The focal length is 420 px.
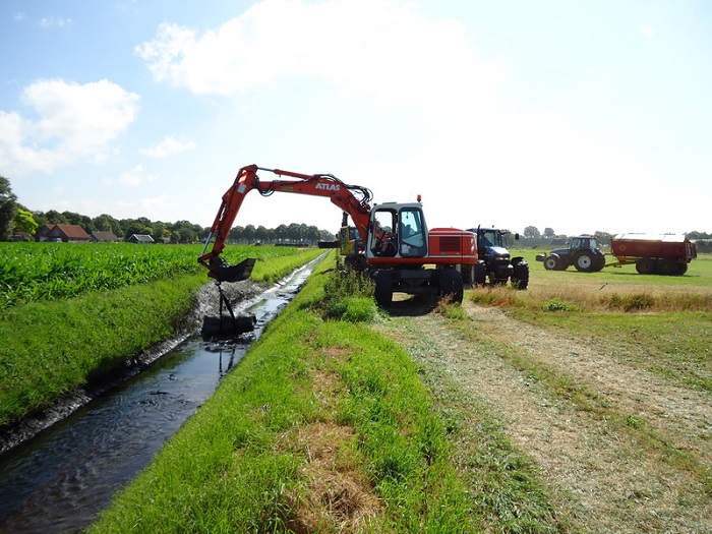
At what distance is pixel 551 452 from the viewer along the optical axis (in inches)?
176

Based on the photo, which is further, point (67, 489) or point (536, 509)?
point (67, 489)

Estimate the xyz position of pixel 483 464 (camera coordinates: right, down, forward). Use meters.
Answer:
(1.25, 1.93, 4.11)

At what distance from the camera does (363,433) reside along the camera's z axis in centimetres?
427

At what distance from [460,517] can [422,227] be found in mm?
10800

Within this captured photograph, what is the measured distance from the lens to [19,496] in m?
5.13

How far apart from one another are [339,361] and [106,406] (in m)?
4.68

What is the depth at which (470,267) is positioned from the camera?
17.6 meters

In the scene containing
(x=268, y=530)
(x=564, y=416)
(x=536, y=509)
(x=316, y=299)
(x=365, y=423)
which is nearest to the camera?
(x=268, y=530)

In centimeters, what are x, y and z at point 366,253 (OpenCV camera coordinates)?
(35, -43, 1366)

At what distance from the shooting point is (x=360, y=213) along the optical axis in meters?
14.1

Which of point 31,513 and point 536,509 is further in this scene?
point 31,513

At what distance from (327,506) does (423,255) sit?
35.7 feet

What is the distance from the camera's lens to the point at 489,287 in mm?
17375

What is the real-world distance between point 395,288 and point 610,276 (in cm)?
2005

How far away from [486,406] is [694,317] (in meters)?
9.87

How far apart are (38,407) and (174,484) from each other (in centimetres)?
490

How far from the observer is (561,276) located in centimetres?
2742

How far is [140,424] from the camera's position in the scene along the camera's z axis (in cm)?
701

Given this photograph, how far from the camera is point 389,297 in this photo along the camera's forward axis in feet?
42.8

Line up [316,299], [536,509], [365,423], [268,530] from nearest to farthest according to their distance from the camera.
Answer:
[268,530] < [536,509] < [365,423] < [316,299]

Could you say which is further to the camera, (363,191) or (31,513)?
(363,191)

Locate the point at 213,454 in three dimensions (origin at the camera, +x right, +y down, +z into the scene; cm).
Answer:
(-132, 173, 388)
